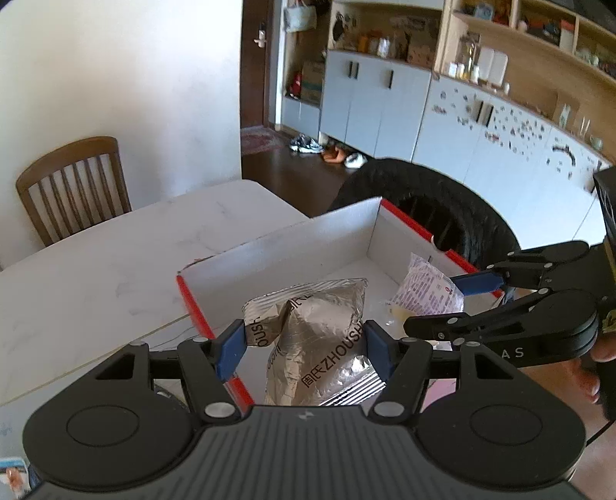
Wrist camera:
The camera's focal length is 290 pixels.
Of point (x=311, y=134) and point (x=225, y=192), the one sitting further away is point (x=311, y=134).
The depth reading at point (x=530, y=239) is 134.4 centimetres.
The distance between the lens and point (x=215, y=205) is 51.7 centimetres.
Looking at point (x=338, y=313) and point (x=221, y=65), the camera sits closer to point (x=338, y=313).
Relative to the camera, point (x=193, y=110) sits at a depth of 99.9 centimetres.
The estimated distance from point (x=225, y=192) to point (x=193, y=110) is 71.1 centimetres.
